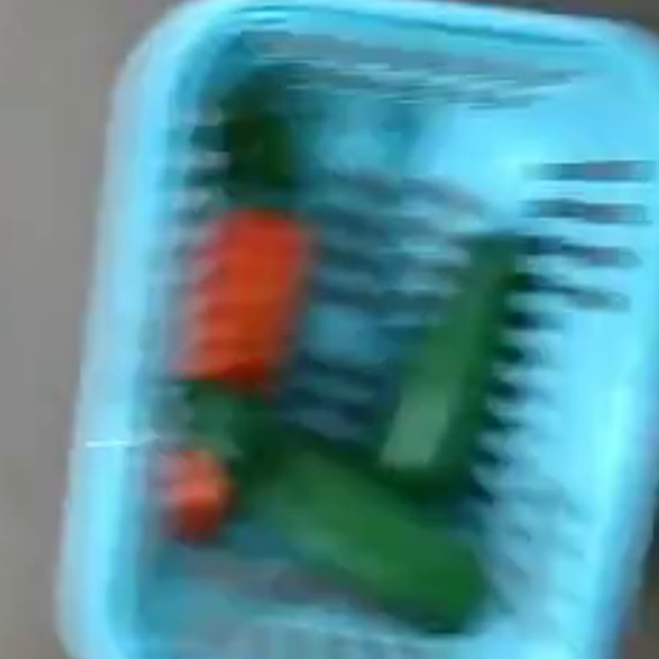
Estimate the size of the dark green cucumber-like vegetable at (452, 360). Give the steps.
True span ≈ 12.0 cm
Endpoints: (414, 487), (490, 238)
Span in pixels = √((490 - 414)² + (487 - 238)²) = 260 px
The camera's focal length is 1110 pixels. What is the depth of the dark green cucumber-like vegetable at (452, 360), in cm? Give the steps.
Distance from the camera = focal length · true span / span in pixels = 1110 · 12.0 / 260 = 51.2 cm
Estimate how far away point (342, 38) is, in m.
0.40
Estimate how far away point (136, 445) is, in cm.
44.7
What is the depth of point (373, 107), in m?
0.53
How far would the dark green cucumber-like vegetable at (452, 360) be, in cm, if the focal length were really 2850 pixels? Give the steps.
Distance from the camera = focal length · true span / span in pixels = 2850 · 12.0 / 260 = 131.5 cm
